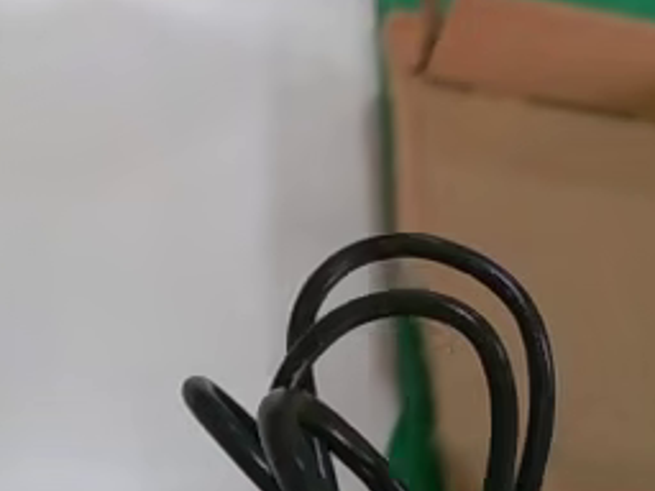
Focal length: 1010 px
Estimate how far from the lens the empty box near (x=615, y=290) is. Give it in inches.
around 18.0 inches
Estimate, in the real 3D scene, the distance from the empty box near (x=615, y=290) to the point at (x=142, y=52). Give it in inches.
around 9.7 inches
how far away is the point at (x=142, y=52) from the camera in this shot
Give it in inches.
around 19.1 inches
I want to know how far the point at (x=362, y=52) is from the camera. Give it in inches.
around 20.3 inches
